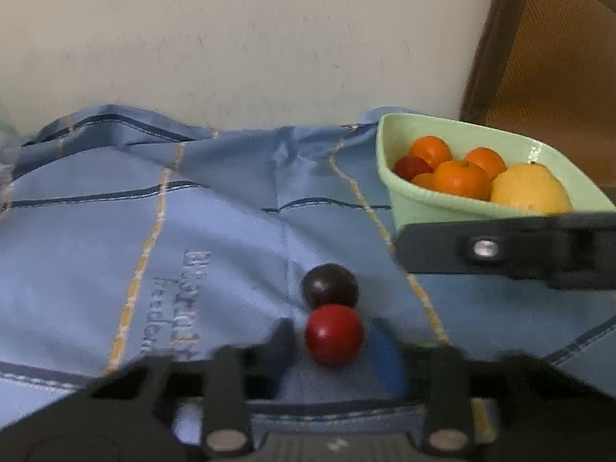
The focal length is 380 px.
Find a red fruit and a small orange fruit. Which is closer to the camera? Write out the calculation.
Red fruit: at (334, 331), depth: about 15.1 cm
Small orange fruit: at (455, 176), depth: about 21.7 cm
Comparison: 15.1 < 21.7
Closer: red fruit
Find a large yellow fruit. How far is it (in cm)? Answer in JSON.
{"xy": [530, 188], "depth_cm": 20.7}
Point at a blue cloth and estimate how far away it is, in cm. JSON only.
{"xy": [203, 224], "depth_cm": 22.6}
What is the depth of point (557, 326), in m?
0.19
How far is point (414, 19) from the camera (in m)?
0.32
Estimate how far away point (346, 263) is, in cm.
21.6
